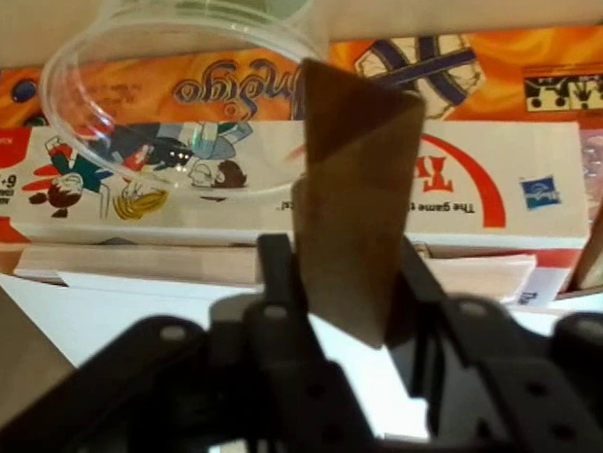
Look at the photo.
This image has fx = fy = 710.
Prompt: i need the depth for the spot at pixel [373, 73]
[centimetres]
Response: I'd estimate 32.0 centimeters.

Prompt: How far is the spot at pixel [373, 73] away from the spot at pixel [432, 76], in centimetres?
Response: It comes to 2.5 centimeters.

Prompt: What distance separates the spot at pixel [110, 202] from the camera, in centimetres?
Response: Estimated at 29.3 centimeters.

Prompt: I need the actual distance from the spot at pixel [521, 376] to the brown folded-looking block at pixel [355, 213], not the on-screen one. [centimetres]
Response: ~4.5 centimeters

